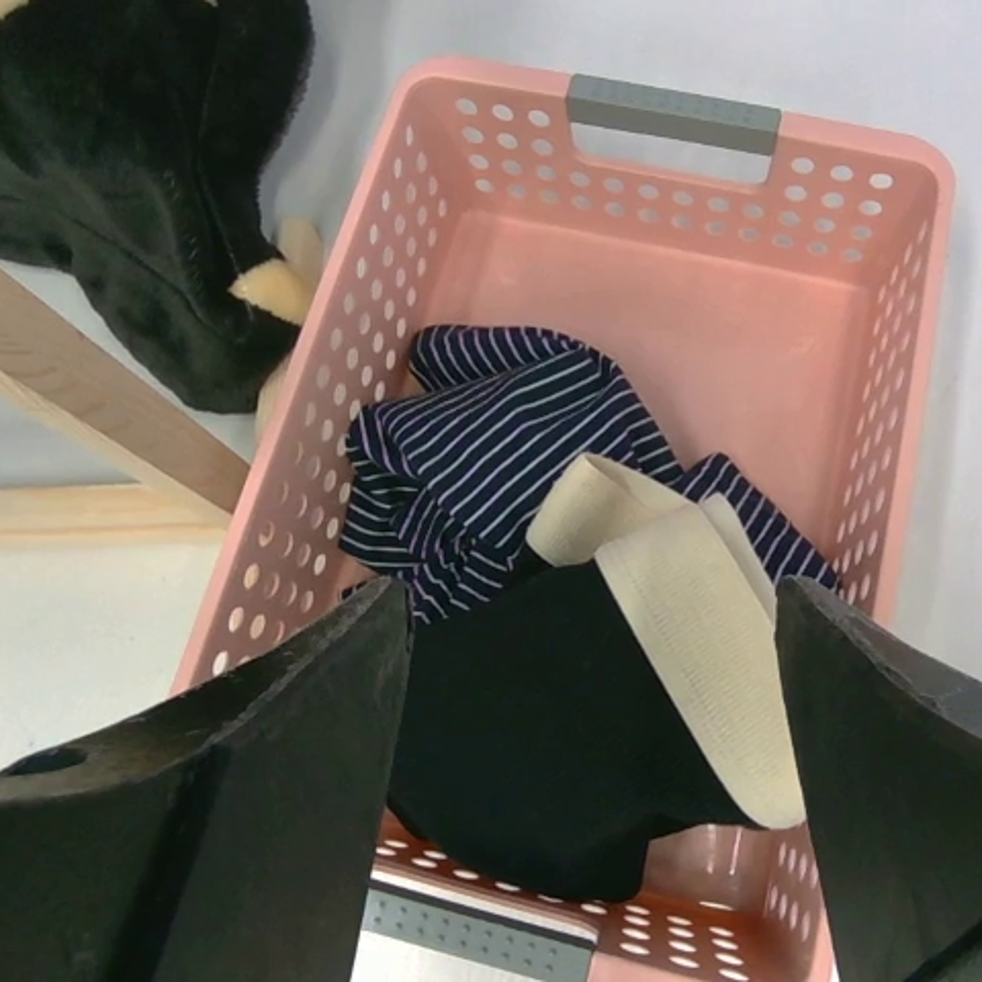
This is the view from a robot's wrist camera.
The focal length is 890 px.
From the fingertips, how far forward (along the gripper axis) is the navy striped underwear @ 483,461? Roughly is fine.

around 123mm

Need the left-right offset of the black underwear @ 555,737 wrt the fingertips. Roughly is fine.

left: 11mm

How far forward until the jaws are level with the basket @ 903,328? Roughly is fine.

around 165mm

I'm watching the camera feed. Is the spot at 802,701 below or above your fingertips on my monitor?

below

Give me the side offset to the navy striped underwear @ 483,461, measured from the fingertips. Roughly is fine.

left: 39mm

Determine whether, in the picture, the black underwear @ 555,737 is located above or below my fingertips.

below

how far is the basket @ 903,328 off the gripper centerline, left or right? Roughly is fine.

right: 111mm

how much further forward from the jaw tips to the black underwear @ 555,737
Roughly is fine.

around 27mm

